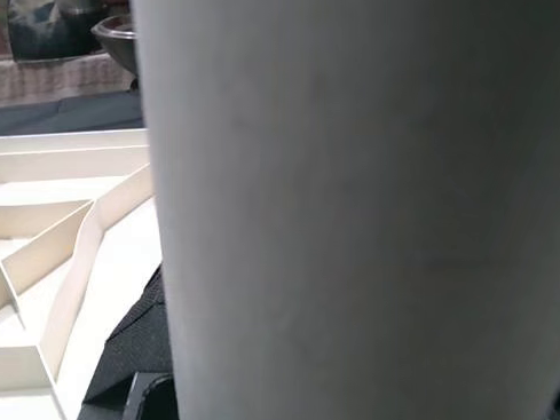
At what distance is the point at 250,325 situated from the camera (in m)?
0.053

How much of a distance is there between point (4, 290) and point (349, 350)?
0.331 m

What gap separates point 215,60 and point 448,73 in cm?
2.0

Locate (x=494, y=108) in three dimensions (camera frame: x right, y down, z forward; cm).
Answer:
(1.8, -0.9, 4.0)

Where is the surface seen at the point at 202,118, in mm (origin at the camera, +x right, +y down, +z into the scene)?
(-8, -9, 45)

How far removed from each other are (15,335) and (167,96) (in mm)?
304

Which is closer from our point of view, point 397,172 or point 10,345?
point 397,172

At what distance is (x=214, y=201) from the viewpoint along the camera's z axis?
48mm

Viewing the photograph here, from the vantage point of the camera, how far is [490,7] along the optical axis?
0.120ft

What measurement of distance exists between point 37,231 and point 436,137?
398 mm

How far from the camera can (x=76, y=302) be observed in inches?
12.01

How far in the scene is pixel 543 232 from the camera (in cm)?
4.7

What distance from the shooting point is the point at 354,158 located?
0.043m

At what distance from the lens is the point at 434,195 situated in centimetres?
4.4

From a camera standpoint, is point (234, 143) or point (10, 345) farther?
point (10, 345)

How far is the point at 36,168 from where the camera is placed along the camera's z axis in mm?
468

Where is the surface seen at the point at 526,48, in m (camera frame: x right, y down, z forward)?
(0.020, -0.013, 0.038)

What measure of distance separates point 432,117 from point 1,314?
0.342 metres

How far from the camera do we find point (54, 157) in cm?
46.6
